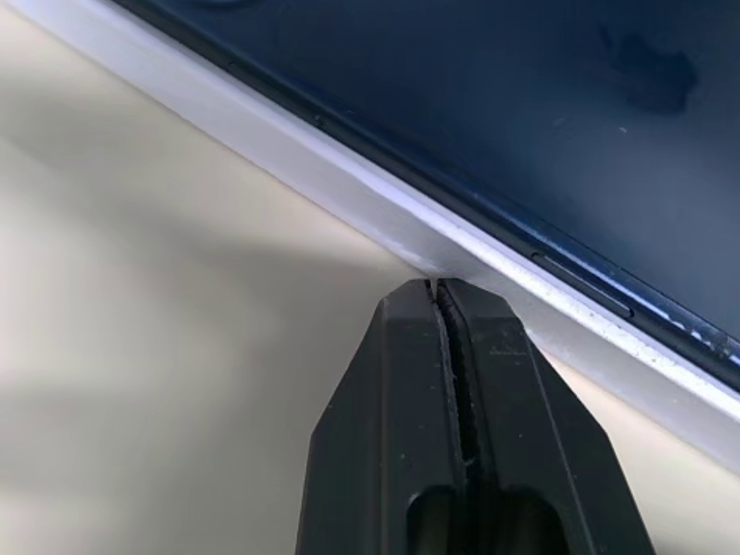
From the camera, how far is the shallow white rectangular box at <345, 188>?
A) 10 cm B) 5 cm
A

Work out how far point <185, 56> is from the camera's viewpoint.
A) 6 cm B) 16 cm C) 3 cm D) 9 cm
D

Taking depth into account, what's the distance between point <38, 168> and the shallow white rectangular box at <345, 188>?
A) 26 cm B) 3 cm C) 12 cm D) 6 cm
D

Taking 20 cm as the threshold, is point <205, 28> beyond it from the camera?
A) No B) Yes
A

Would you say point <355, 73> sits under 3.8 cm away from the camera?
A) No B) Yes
A

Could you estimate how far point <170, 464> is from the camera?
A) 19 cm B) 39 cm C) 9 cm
C

